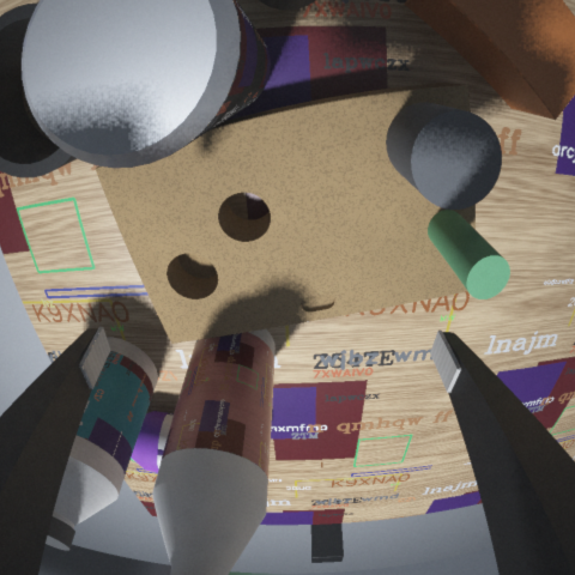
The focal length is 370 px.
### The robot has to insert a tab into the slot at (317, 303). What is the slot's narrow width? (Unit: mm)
11

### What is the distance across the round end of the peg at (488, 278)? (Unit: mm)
22

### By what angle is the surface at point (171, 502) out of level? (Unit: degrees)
65

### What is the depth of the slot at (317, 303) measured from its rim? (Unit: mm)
3

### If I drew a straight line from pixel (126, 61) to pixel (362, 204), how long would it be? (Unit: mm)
140

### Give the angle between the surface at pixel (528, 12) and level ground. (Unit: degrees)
0

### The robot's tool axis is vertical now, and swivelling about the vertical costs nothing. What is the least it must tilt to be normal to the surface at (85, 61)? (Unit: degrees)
0

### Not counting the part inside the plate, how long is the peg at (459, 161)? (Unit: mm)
40

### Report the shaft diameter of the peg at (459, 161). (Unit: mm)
41

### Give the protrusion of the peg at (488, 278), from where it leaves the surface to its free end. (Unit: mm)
53

